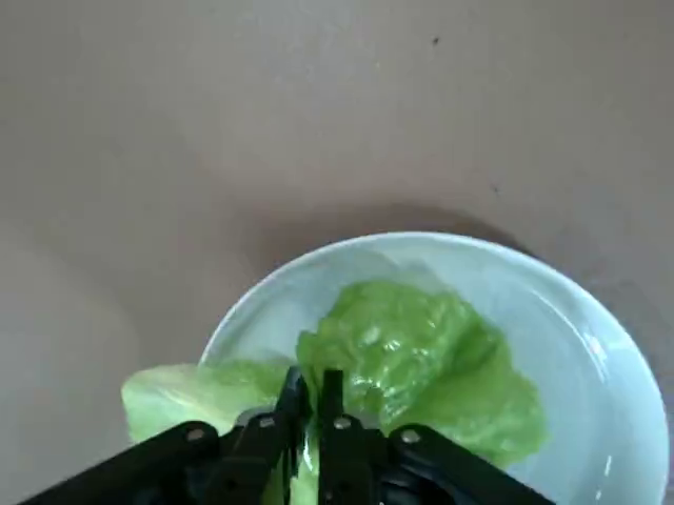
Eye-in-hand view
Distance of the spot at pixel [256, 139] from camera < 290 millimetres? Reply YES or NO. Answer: YES.
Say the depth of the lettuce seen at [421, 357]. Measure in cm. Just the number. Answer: 15.2
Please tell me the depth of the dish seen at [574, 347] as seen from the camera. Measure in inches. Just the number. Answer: 6.0
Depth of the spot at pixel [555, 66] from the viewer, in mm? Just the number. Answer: 142
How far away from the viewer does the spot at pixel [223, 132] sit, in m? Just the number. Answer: 0.163
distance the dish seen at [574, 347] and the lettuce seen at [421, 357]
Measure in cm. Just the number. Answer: 5.8
